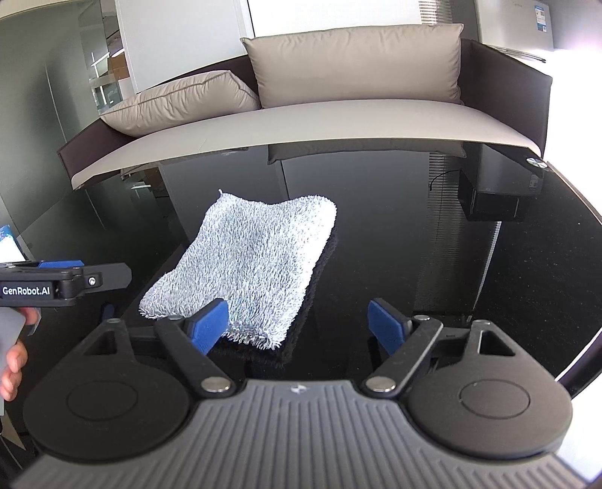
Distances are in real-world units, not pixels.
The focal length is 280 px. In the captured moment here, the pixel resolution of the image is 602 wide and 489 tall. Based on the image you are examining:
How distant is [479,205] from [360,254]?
0.148m

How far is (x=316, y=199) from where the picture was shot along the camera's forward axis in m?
0.248

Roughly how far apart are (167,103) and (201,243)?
1.253 metres

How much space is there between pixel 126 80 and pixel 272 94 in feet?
8.803

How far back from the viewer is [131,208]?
1.376 ft

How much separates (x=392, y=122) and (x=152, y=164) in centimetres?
63.2

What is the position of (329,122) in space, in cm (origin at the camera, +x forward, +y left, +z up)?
(71.6, -8.5, 31.6)

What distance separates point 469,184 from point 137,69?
2.077m

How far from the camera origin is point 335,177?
349 mm

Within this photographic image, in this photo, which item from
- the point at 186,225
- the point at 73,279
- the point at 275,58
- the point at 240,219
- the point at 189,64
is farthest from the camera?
the point at 189,64

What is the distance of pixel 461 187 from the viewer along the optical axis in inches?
11.08

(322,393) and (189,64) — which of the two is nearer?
(322,393)

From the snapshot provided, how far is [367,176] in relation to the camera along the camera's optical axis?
33.7 cm

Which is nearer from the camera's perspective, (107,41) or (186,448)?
(186,448)

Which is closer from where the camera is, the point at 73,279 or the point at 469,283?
the point at 73,279

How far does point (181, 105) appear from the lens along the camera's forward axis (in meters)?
1.137

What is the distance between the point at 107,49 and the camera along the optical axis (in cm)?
216.0

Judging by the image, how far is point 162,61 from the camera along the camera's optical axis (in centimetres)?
138.3

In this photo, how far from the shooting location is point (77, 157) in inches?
45.76

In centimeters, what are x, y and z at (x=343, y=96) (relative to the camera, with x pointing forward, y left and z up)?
(103.5, -18.7, 58.3)

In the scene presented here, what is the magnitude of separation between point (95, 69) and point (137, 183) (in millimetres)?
3247

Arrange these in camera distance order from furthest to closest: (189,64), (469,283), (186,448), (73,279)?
(189,64), (469,283), (73,279), (186,448)

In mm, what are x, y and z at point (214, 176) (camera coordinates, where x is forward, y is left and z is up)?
(439, 138, 102)
